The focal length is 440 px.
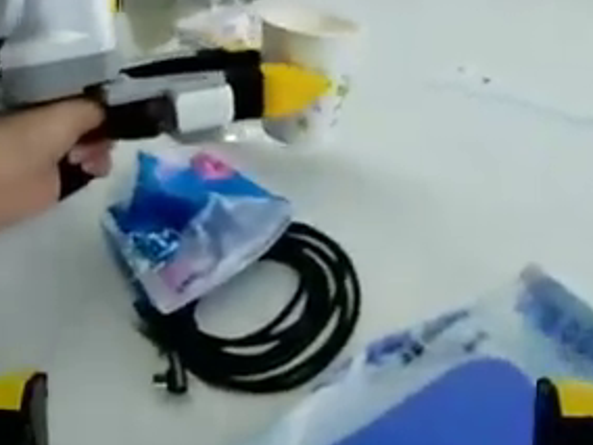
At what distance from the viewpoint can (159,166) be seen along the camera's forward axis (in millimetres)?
320

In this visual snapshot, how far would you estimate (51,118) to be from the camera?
0.193 m

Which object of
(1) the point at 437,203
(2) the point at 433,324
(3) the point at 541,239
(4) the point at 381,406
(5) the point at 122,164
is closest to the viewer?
(4) the point at 381,406

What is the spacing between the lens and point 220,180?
32.5 centimetres

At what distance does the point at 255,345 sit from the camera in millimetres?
218

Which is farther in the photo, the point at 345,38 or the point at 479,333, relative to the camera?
the point at 345,38

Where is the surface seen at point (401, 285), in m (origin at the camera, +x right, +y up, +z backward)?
(0.059, -0.036, -0.243)

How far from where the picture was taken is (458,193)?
288 mm

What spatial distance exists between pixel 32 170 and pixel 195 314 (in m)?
0.123

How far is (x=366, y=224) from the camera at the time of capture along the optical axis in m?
0.283

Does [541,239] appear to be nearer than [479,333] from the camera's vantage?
No

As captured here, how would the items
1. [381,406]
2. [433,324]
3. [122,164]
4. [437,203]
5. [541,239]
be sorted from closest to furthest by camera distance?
1. [381,406]
2. [433,324]
3. [541,239]
4. [437,203]
5. [122,164]

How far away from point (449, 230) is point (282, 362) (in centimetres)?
13.0

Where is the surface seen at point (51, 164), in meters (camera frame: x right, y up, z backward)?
(-0.130, 0.029, -0.208)

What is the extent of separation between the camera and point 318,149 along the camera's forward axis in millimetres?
354

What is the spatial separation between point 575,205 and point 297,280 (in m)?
0.191

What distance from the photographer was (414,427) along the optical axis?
0.561ft

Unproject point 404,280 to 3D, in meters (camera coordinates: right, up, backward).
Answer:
(0.061, -0.033, -0.244)

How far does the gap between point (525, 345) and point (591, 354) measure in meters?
0.035

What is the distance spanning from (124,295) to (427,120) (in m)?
0.274

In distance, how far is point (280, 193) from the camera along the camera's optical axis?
32.2 centimetres

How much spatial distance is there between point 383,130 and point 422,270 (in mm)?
152

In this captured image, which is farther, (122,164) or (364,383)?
(122,164)
